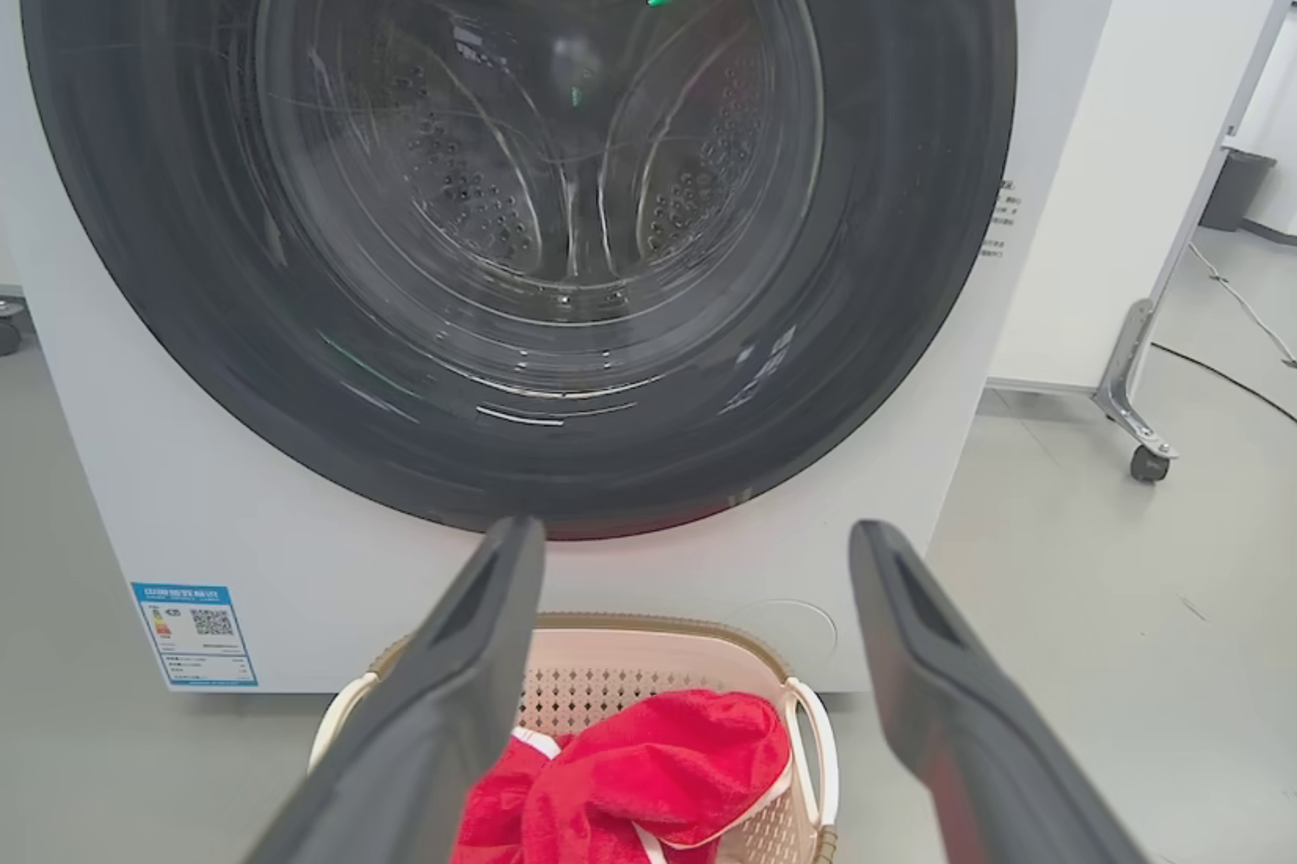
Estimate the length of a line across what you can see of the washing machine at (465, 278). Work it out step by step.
True size ≈ 56.6 cm
Edge pixels: (22, 278), (1015, 278)
Apparent size = 1015 - 22 = 993 px
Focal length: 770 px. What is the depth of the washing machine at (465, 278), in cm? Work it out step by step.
Depth = focal length * true size / apparent size = 770 * 56.6 / 993 = 43.9 cm
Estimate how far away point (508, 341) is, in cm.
48.2
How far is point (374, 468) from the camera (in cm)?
44.4
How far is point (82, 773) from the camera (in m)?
0.537
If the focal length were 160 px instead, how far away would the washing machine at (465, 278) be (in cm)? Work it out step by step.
Depth = focal length * true size / apparent size = 160 * 56.6 / 993 = 9.1 cm
